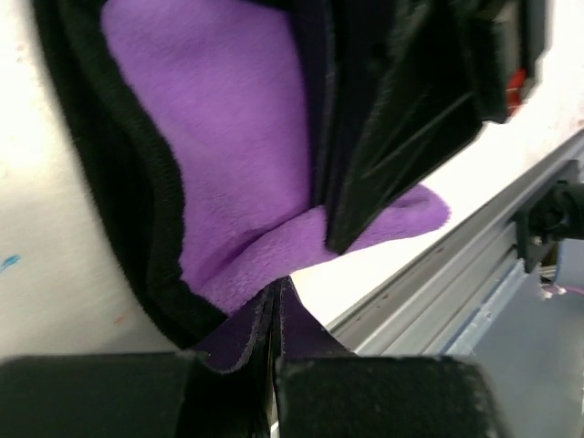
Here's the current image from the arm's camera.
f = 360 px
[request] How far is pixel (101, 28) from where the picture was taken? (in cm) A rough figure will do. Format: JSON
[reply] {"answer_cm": 10}
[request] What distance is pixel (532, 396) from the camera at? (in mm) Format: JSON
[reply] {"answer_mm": 429}
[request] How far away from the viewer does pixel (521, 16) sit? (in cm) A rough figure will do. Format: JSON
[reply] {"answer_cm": 11}
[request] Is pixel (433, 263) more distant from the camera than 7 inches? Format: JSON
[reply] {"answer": true}
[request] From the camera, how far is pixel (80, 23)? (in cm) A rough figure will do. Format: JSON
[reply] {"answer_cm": 10}
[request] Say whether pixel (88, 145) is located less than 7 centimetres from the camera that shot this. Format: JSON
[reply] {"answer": false}
